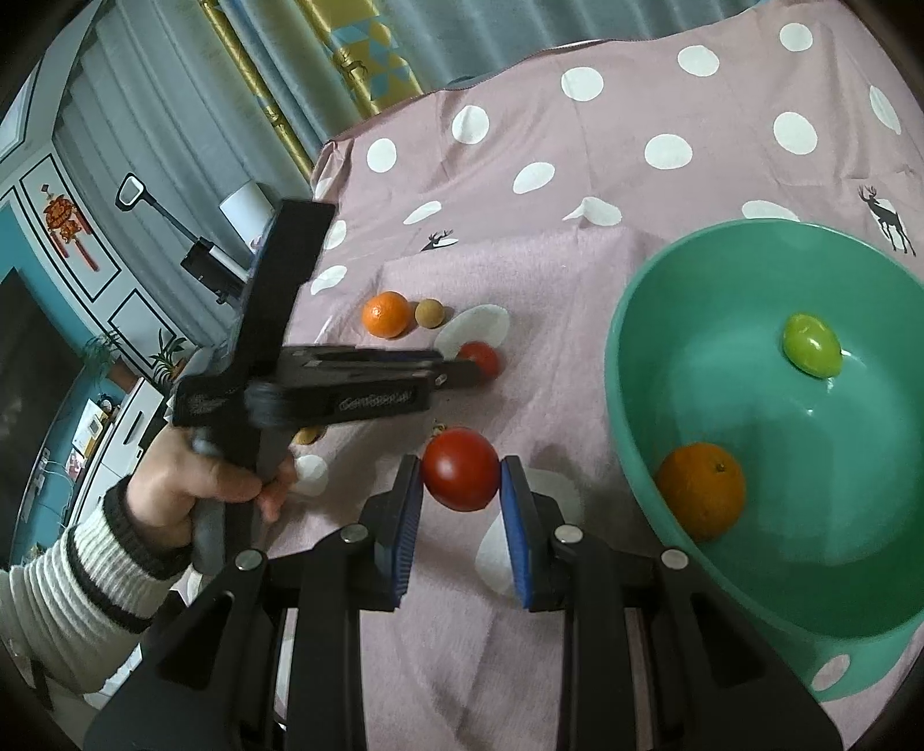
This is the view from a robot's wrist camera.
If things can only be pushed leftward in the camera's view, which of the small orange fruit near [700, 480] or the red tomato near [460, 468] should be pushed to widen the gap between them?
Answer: the red tomato
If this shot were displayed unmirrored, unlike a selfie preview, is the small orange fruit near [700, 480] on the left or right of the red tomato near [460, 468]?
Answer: right
